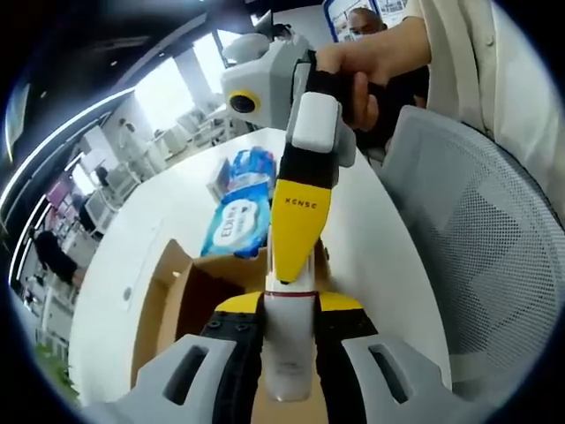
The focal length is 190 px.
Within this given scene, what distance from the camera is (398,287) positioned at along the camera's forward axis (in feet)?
0.616

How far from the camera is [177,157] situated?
3758 mm

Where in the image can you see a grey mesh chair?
[481, 247]

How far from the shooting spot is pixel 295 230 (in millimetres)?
86

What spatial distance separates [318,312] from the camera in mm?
88

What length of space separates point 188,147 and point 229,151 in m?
4.158

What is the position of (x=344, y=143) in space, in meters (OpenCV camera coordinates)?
(0.033, -0.041, 0.105)

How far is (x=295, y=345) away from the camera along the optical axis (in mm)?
83

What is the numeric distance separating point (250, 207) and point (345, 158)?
0.239m

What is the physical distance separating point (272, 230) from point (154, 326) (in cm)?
30.8

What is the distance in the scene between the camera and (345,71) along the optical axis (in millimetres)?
121

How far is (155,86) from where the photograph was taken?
3119 millimetres

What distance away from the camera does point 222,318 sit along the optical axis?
7.1 centimetres

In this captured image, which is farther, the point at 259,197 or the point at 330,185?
the point at 259,197

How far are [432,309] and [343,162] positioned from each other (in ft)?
0.673

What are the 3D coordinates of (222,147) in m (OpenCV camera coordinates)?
(-0.289, -0.272, 0.732)

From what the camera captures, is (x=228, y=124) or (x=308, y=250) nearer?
(x=308, y=250)

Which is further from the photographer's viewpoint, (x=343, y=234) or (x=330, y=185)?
(x=343, y=234)
